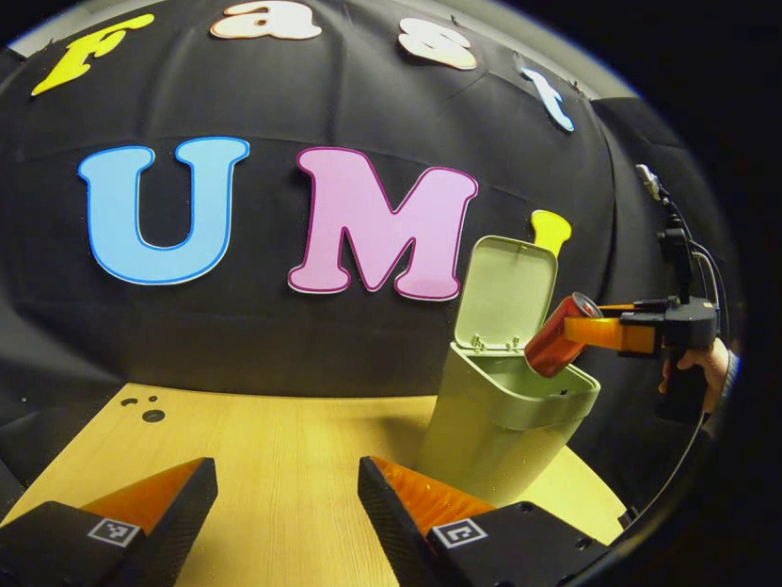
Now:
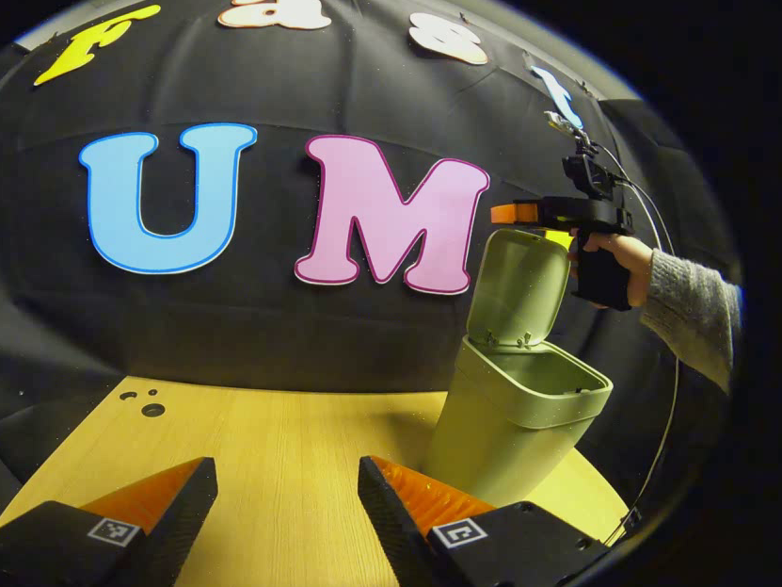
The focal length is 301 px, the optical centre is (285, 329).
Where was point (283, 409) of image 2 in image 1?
[279, 414]
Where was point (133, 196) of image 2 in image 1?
[131, 209]
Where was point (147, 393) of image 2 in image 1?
[147, 399]
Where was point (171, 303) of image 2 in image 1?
[170, 313]
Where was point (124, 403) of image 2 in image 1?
[125, 409]
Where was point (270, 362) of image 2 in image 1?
[266, 368]
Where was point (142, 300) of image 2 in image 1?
[141, 309]
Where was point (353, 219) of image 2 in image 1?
[343, 229]
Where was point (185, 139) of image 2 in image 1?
[181, 153]
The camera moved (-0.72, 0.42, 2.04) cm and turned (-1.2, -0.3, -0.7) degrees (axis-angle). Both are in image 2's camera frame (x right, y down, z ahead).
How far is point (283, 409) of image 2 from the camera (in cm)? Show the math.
In image 1: (279, 414)
Lens distortion: too large to triangulate
Estimated depth ≈ 63.1 cm
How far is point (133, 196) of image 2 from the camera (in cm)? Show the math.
In image 1: (131, 209)
Lens distortion: too large to triangulate
Estimated depth ≈ 42.8 cm
